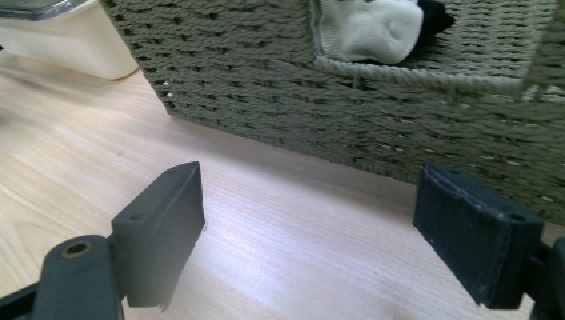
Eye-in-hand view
What's the depth of the basket wall at 320,114 in this frame? -> That's 6 in.
Check whether the distance from the camera to pixel 520,260 is below 1.4 in. -> No
Distance between the basket wall at 320,114 and pixel 23,174 please -> Best guess: 10 in.
